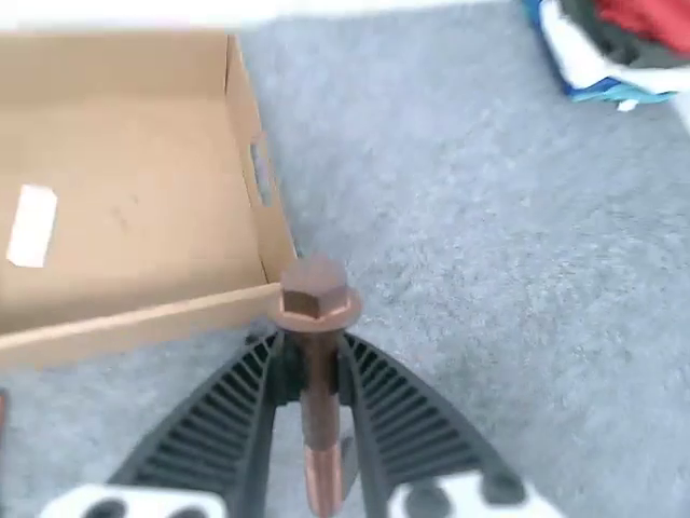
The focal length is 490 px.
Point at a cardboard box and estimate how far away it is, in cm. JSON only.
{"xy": [137, 124], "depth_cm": 36.3}
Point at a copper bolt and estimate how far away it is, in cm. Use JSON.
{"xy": [317, 304], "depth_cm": 11.2}
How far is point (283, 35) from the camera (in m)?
0.43
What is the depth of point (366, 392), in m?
0.10
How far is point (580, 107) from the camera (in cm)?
51.8
